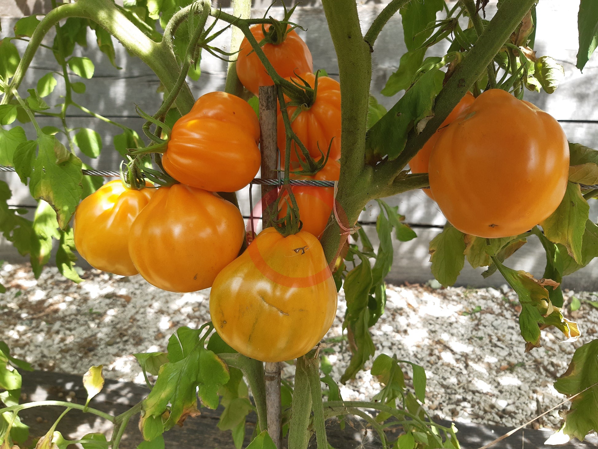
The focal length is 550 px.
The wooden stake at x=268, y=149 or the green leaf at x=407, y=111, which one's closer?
The green leaf.
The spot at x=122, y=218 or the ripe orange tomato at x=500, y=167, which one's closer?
The ripe orange tomato at x=500, y=167.
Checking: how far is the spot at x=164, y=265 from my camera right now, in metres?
0.362 metres.
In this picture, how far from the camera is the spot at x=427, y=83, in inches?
13.3 inches.
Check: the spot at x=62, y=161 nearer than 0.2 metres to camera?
No.
